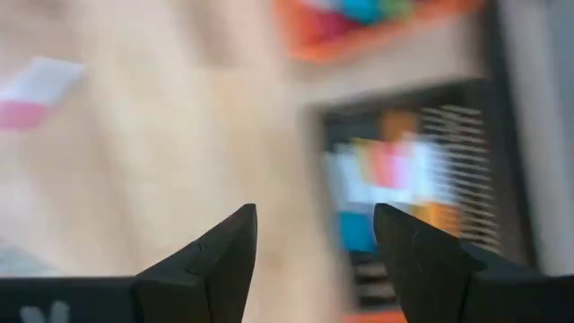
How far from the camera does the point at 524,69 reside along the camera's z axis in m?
0.228

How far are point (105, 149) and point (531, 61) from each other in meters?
0.366

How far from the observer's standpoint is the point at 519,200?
0.234 m

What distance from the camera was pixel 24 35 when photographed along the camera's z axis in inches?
9.66

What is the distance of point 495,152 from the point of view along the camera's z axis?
9.03 inches

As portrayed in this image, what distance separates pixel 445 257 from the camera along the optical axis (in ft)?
0.216

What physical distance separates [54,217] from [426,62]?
35.7 centimetres

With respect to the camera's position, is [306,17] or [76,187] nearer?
[306,17]

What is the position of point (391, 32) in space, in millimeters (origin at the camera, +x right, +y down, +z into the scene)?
(84, -106, 236)

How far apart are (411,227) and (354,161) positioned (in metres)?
0.161

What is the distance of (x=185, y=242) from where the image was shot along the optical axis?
0.266 meters

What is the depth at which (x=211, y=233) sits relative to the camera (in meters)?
0.081

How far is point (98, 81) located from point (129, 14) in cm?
6.2

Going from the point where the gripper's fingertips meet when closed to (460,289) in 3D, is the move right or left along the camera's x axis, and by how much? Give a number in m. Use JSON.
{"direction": "right", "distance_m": 0.026}

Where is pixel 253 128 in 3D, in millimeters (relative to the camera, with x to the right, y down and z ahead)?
(-30, -29, 251)

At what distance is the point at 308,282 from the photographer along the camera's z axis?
10.54 inches

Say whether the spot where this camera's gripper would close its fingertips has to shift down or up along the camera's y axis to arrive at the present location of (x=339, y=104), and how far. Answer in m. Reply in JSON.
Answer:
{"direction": "up", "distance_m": 0.067}

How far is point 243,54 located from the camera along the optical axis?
0.795ft

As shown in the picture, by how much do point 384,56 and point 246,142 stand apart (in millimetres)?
135

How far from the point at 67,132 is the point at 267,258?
0.211 metres

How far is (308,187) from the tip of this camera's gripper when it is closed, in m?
0.147

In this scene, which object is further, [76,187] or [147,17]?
[76,187]

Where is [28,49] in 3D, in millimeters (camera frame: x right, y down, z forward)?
(-222, -96, 247)

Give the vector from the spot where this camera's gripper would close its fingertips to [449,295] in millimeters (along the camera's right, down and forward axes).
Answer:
(25, 11, -45)
